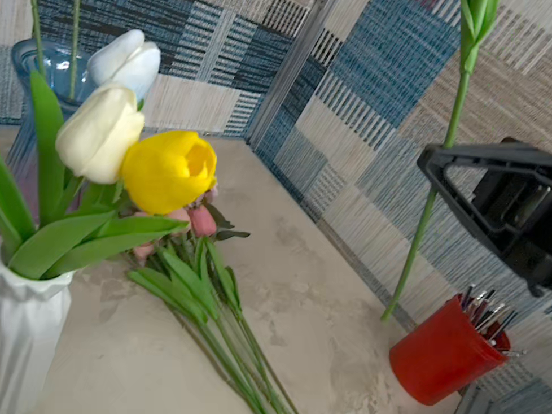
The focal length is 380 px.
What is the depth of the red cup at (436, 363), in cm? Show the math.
Physical size ≈ 14.6 cm
Edges: (405, 389), (477, 331)
Apparent size = √((477 − 405)² + (389 − 331)²) = 92 px
Distance from the camera = focal length × physical size ÷ apparent size = 380 × 14.6 ÷ 92 = 60.3 cm
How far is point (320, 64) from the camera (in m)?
0.893
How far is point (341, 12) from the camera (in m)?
0.839
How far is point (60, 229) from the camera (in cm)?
19.8
